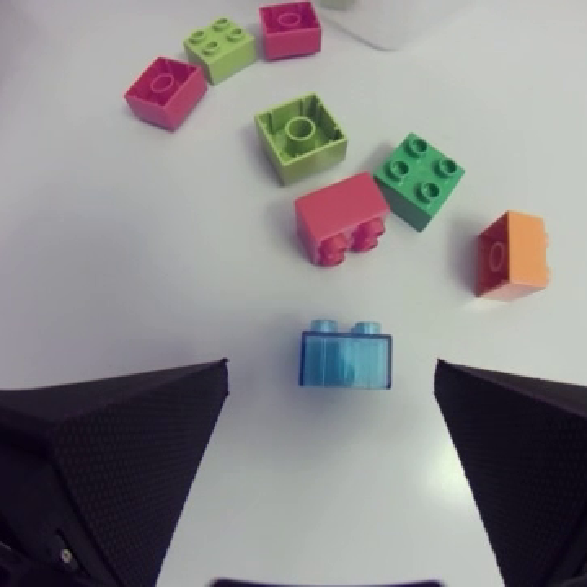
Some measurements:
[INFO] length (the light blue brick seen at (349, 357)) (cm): 3.1
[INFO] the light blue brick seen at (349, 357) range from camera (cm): 12.5
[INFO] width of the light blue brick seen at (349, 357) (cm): 1.9
